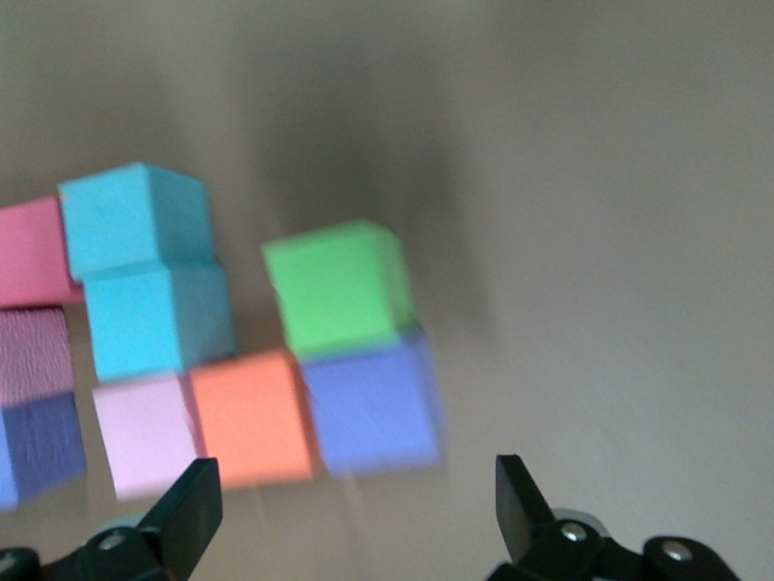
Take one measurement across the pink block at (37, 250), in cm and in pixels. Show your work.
Actual span ≈ 6.2 cm
Opposite edges: (35, 201), (41, 303)
Apparent span = √((41 − 35)² + (303 − 201)²) = 102 px
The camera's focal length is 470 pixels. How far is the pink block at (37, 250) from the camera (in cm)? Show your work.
Distance = focal length × actual span ÷ apparent span = 470 × 6.2 ÷ 102 = 28.6 cm
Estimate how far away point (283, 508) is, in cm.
31.1
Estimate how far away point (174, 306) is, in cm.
26.3
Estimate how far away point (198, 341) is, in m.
0.28
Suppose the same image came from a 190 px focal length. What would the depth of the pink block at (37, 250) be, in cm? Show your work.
Distance = focal length × actual span ÷ apparent span = 190 × 6.2 ÷ 102 = 11.5 cm
